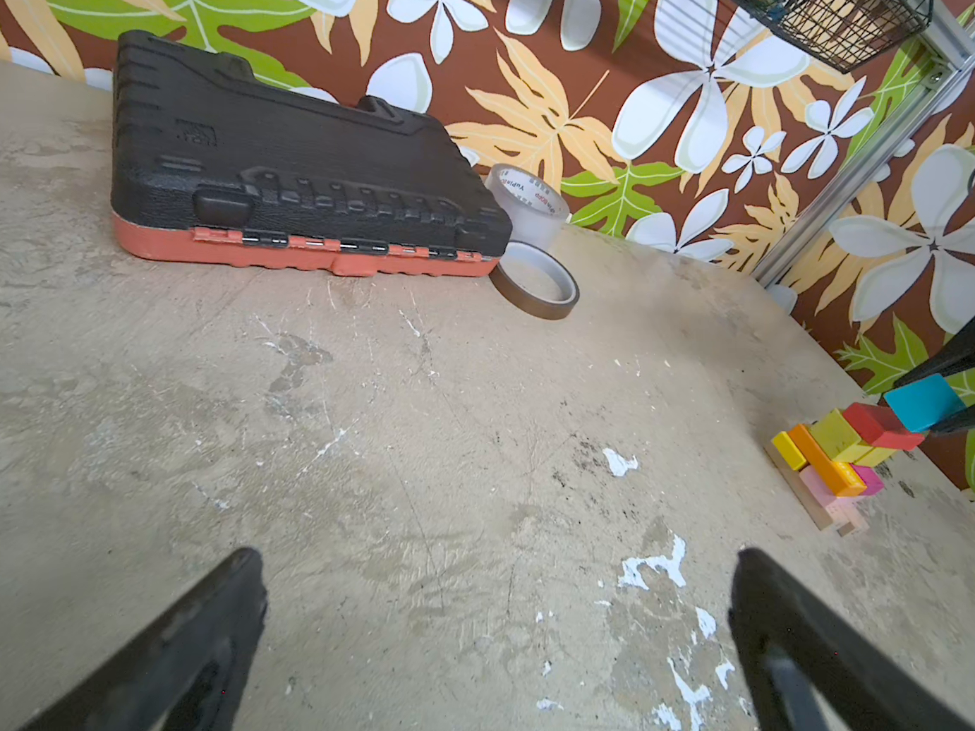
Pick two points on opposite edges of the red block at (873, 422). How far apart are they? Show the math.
Real size: about 5.5 cm
Endpoints: (850, 405), (909, 449)
Size in pixels = sqrt((909 - 850)^2 + (449 - 405)^2) = 74 px
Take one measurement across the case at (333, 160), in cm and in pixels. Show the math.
Real size: about 25.5 cm
Endpoints: (113, 142), (474, 172)
Size in pixels = sqrt((474 - 113)^2 + (172 - 142)^2) = 362 px
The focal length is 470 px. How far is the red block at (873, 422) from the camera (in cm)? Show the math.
Distance = focal length * real size / size in pixels = 470 * 5.5 / 74 = 34.9 cm
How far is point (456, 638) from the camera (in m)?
0.208
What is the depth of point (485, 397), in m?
0.322
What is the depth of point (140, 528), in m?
0.185
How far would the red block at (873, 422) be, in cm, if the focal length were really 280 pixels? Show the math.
Distance = focal length * real size / size in pixels = 280 * 5.5 / 74 = 20.8 cm
